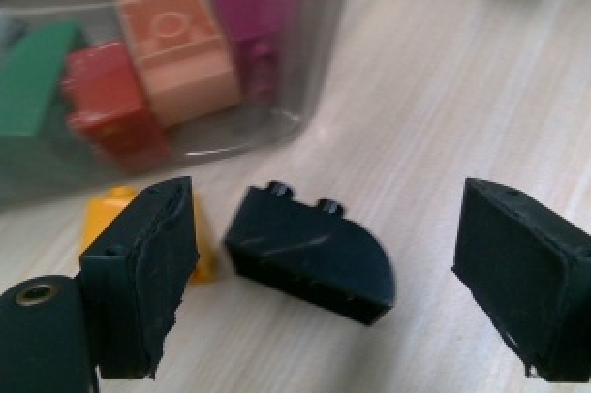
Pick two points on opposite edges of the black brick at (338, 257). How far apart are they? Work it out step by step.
Actual span ≈ 4.6 cm
Edge pixels: (235, 217), (394, 280)
Apparent span = √((394 − 235)² + (280 − 217)²) = 171 px
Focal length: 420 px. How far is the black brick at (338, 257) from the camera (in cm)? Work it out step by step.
Depth = focal length × actual span ÷ apparent span = 420 × 4.6 ÷ 171 = 11.3 cm
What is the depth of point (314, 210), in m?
0.119
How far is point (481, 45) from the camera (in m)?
0.189
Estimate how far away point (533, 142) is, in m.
0.165
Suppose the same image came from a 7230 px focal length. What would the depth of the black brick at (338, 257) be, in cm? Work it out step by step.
Depth = focal length × actual span ÷ apparent span = 7230 × 4.6 ÷ 171 = 194.5 cm
